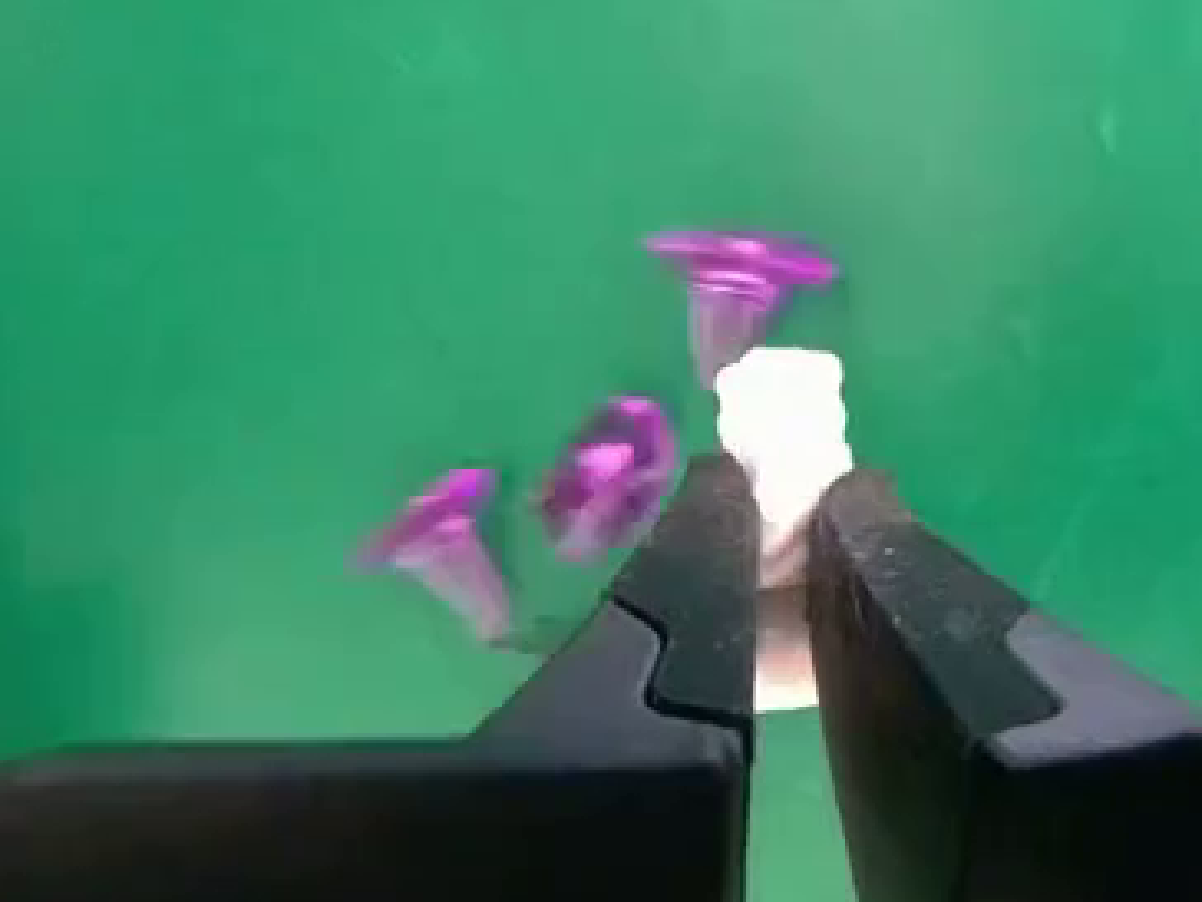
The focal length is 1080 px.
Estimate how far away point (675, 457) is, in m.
0.142
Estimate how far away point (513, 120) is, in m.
0.151
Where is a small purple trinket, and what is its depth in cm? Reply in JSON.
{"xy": [747, 269], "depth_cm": 13.9}
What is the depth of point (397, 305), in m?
0.157
